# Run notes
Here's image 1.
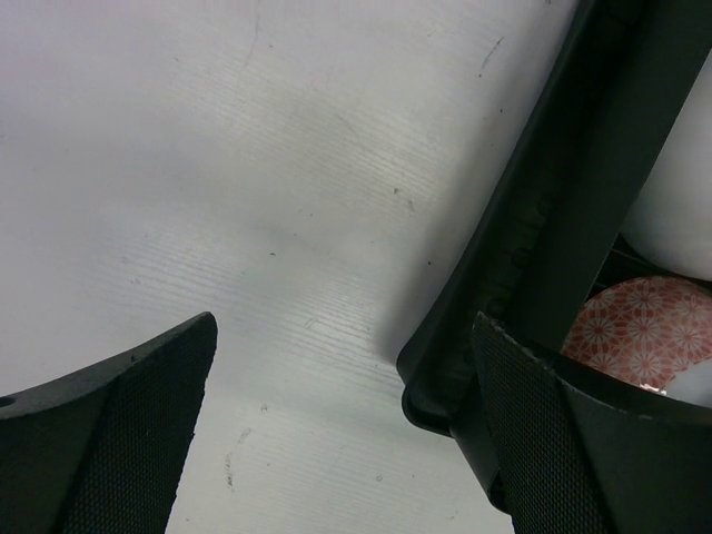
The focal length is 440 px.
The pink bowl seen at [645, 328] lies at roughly 18.8 cm from the camera.
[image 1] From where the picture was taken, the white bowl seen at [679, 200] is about 17.2 cm away.
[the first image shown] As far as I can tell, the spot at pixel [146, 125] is 22.2 cm from the camera.
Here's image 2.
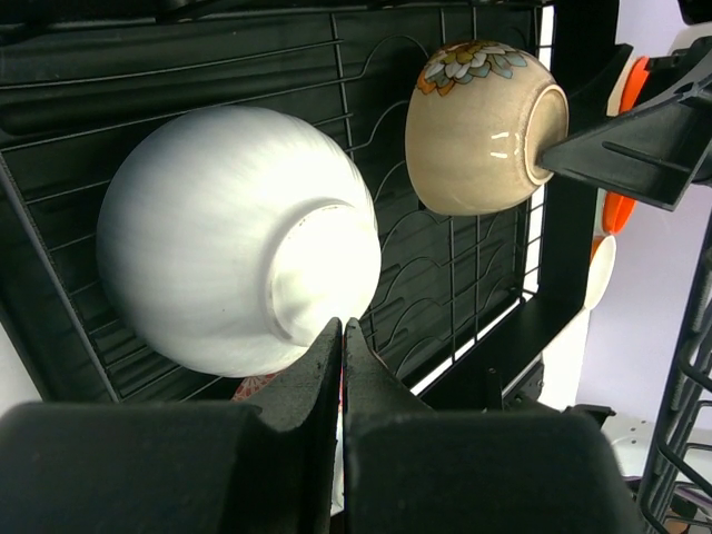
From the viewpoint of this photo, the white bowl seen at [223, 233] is 14.0 cm away.
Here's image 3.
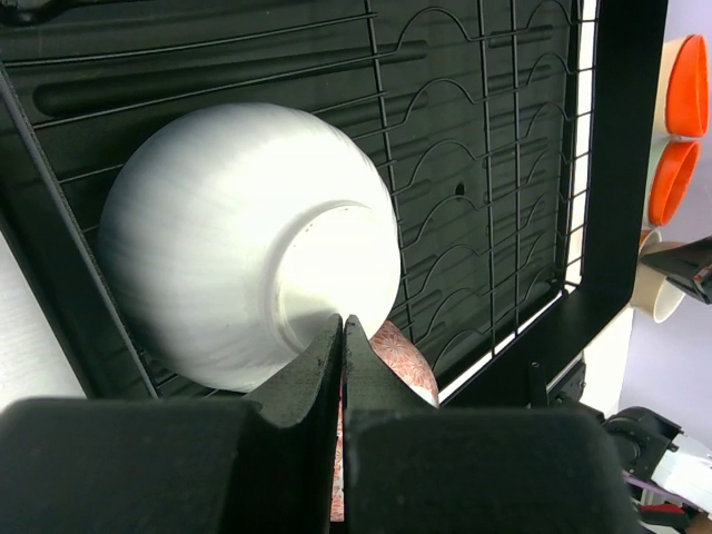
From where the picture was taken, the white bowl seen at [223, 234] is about 13.3 cm away.
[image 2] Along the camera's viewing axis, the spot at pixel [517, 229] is 44.7 cm out.
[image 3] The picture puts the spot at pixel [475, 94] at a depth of 31.1 cm.
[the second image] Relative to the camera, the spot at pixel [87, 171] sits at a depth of 17.4 cm.
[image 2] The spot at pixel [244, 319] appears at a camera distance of 14.6 cm.
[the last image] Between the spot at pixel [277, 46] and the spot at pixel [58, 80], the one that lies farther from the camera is the spot at pixel [277, 46].
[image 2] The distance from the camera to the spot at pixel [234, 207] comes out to 14.2 cm.
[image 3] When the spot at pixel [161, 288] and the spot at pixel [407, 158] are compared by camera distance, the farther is the spot at pixel [407, 158].
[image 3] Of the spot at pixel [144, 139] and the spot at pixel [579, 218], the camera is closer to the spot at pixel [144, 139].
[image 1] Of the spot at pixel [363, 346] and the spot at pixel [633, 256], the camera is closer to the spot at pixel [633, 256].
